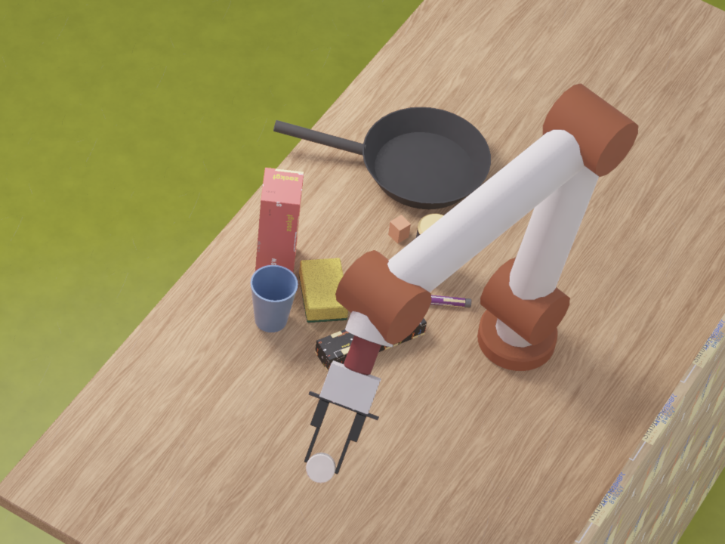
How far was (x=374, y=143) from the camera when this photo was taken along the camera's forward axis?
14.209ft

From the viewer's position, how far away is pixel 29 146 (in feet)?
17.70

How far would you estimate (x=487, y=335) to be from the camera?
404.9 cm

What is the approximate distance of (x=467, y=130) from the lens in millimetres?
4355

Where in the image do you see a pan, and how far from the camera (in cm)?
(415, 155), 434.4 cm

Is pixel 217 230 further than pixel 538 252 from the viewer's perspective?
Yes

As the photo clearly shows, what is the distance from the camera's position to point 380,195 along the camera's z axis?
427.9 centimetres

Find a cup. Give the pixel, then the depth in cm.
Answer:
(273, 296), 407.0 cm

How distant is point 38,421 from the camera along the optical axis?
4907 millimetres

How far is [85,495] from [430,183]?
92.6cm

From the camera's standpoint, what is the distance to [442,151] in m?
4.36

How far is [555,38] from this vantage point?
457.7 cm

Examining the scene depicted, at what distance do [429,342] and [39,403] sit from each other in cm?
119.1

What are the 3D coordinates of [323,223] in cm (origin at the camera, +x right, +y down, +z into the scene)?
(-7.1, -8.9, 422.5)

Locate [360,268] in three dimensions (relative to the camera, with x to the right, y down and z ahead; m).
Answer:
(-0.003, -0.005, 3.705)

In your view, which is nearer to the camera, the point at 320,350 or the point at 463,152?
the point at 320,350

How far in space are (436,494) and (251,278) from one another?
494mm

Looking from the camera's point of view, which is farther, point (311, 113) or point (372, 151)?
point (311, 113)

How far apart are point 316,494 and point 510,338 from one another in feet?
1.49
